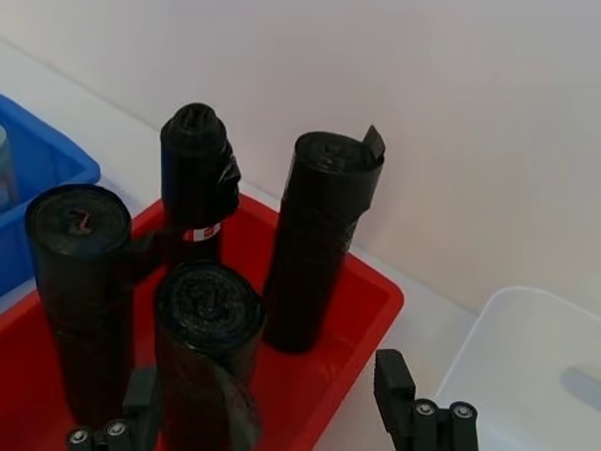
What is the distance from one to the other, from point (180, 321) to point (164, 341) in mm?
11

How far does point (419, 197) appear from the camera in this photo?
0.41 metres

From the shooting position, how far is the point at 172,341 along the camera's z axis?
0.624 feet

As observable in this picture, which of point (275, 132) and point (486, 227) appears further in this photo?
point (275, 132)

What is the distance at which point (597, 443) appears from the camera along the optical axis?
33.6 cm

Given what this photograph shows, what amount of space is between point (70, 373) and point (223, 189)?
129 mm

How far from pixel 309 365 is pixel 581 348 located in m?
0.17

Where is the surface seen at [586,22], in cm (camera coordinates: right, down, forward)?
(15.3, -10.9, 29.2)

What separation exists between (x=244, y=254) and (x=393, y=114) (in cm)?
15.0

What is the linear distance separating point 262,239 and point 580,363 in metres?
0.21

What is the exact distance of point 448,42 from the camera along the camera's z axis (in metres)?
0.34

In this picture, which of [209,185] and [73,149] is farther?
[73,149]

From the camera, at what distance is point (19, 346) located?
0.29m

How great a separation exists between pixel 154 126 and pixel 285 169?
15.9 cm

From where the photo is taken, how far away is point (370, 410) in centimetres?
36.1

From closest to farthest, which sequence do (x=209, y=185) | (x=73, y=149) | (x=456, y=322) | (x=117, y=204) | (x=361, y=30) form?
(x=117, y=204)
(x=209, y=185)
(x=361, y=30)
(x=73, y=149)
(x=456, y=322)

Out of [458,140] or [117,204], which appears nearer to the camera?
[117,204]

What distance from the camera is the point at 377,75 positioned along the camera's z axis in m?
0.37

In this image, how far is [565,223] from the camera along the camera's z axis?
1.189 ft

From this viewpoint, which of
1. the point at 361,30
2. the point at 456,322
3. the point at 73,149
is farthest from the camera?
the point at 456,322

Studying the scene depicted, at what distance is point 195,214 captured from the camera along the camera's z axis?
0.31m

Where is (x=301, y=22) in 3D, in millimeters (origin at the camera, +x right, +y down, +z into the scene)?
(0, -148, 382)

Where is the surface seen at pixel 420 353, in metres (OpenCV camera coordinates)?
(0.089, 0.096, 0.407)
